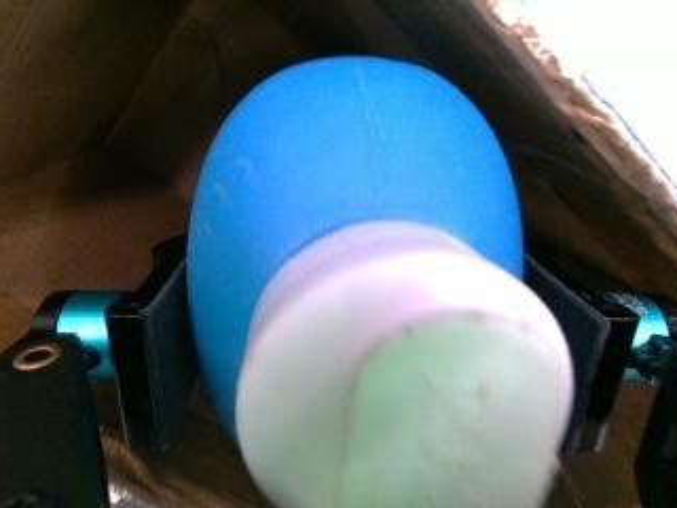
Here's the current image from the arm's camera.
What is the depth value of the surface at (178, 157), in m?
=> 0.216 meters
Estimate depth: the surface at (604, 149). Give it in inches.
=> 2.7 inches
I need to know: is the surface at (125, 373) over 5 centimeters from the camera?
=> Yep
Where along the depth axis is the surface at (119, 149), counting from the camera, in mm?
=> 206 millimeters
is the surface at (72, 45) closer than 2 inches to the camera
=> Nope
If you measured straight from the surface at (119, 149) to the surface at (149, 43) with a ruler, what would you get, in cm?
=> 5.3 centimeters
